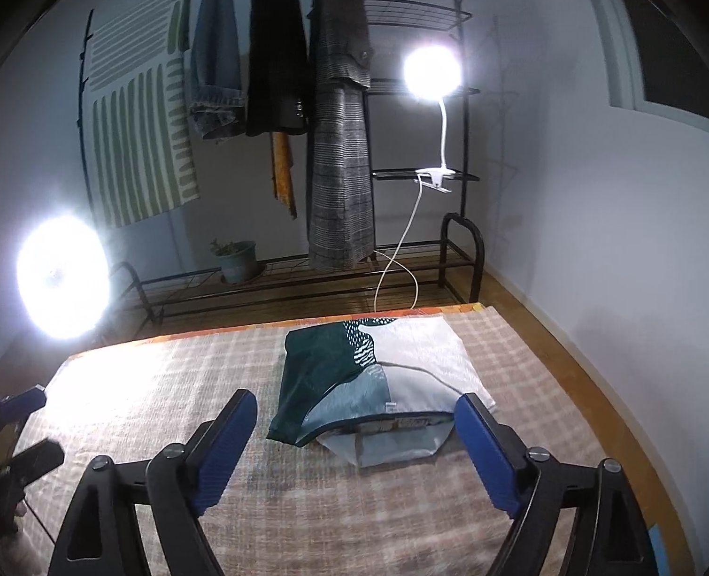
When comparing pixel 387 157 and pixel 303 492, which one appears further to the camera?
pixel 387 157

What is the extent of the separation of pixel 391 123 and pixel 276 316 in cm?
103.7

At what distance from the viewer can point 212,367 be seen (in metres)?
0.46

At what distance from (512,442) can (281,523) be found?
0.29 m

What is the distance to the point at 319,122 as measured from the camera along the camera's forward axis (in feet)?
1.95

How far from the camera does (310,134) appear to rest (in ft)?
2.12

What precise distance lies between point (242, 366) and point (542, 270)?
3.674 feet

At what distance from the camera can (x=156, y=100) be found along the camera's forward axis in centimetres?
60.7

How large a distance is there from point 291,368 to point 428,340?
0.21 metres

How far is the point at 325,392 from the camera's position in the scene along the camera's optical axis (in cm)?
34.2

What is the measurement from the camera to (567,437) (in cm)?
28.7

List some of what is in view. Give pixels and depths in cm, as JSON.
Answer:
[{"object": "checked beige blanket", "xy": [374, 527], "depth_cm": 22.6}]

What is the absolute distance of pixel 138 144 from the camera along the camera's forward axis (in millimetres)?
663

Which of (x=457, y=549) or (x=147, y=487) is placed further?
(x=457, y=549)

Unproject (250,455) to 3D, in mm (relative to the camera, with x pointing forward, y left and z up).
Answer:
(309, 134, -211)

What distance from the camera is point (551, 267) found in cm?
94.0

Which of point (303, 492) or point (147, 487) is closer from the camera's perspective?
point (147, 487)

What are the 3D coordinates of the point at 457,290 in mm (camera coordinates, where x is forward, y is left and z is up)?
(1182, -437, -5)
